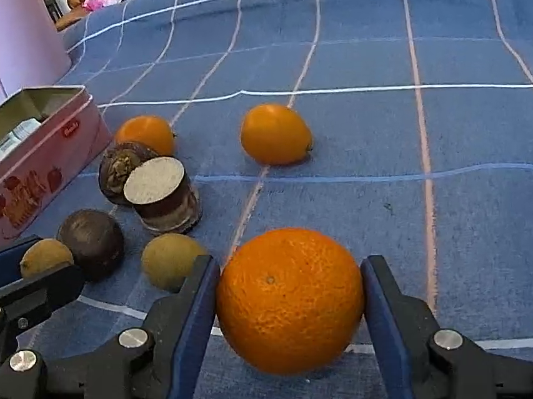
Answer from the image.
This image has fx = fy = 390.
Is the large orange at (x=290, y=301)'s width under 3.9 inches?
Answer:
yes
Give the depth of the large orange at (x=290, y=301) relative to the camera. I need it in inches.
Answer:
3.8 inches
From this vantage point, how far off is the blue checked tablecloth at (x=502, y=235), in inches?
Answer:
5.8 inches
